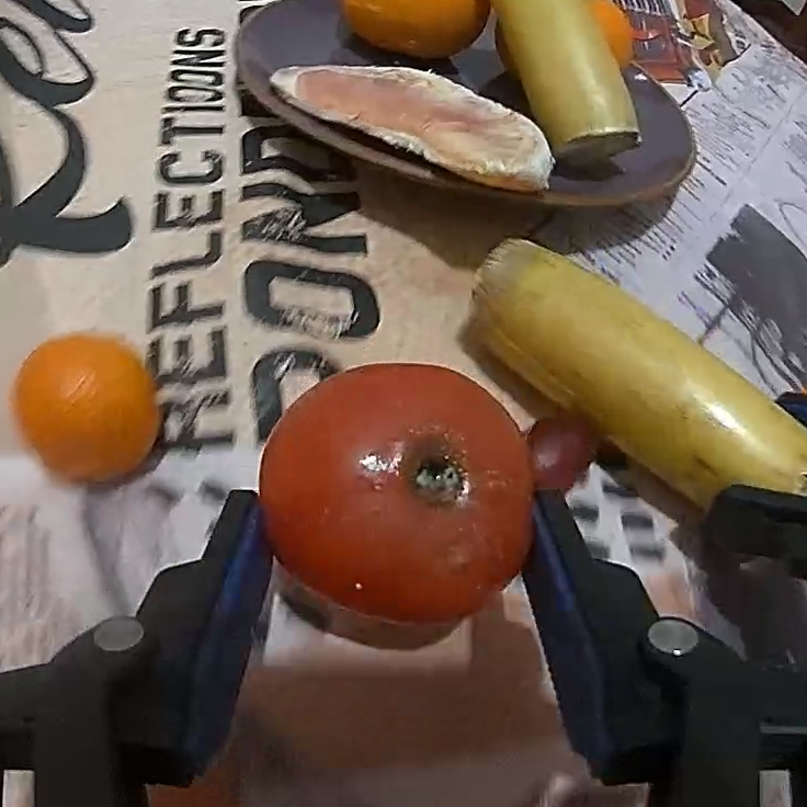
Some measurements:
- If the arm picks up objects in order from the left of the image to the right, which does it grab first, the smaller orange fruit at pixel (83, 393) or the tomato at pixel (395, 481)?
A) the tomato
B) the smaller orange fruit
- B) the smaller orange fruit
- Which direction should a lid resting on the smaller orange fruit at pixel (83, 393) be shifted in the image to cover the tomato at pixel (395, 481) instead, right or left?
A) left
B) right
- B) right
